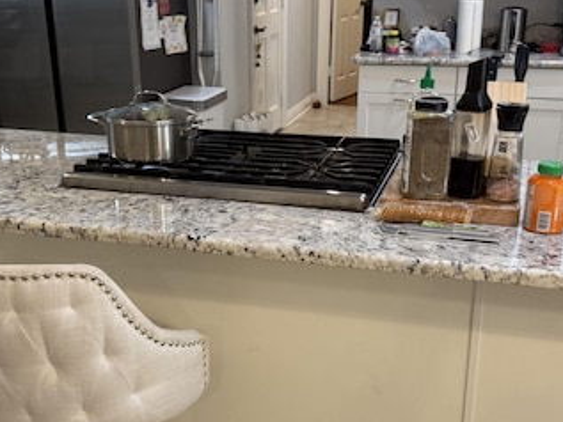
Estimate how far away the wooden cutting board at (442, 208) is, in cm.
171.3
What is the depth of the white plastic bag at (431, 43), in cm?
436.3
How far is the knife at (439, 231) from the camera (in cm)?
164.3
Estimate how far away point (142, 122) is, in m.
2.033
